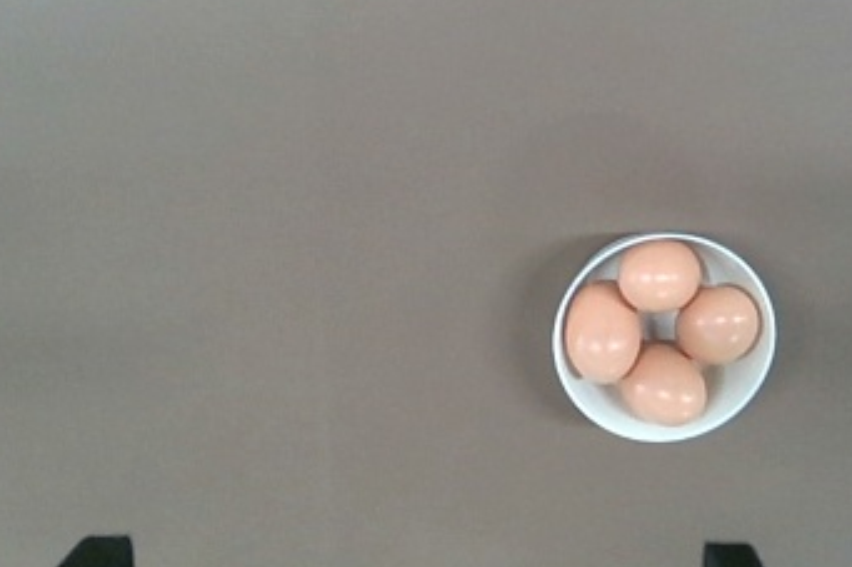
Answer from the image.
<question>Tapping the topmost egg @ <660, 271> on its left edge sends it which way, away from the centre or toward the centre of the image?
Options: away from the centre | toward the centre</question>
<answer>away from the centre</answer>
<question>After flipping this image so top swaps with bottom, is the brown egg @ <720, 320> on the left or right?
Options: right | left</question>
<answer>right</answer>
